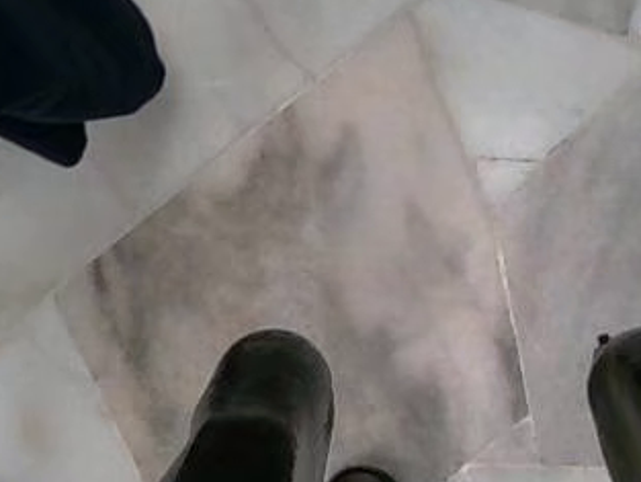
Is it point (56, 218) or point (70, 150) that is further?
point (56, 218)

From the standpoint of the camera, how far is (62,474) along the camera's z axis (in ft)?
2.13

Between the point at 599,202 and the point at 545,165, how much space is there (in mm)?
50

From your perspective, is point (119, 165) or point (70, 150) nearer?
point (70, 150)

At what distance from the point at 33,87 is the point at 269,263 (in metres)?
0.28

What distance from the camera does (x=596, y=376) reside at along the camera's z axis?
99mm

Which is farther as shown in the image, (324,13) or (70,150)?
(324,13)

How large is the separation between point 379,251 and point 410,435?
5.74 inches

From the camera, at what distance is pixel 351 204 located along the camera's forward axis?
661mm

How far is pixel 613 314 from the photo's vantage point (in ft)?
2.05

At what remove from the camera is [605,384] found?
0.313 ft

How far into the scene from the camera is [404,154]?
2.175 feet

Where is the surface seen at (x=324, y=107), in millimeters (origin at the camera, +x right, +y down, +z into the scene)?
(3, -107, 677)

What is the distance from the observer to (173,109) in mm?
691

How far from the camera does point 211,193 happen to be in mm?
675

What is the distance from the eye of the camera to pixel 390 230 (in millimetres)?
654

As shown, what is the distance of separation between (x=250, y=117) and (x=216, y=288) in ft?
0.47

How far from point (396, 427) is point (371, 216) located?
0.17 meters

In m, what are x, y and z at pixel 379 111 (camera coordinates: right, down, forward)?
(0.048, -0.103, 0.671)

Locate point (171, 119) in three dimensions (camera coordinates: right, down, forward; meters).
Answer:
(-0.124, -0.099, 0.690)

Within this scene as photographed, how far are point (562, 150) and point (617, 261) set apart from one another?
0.317 feet
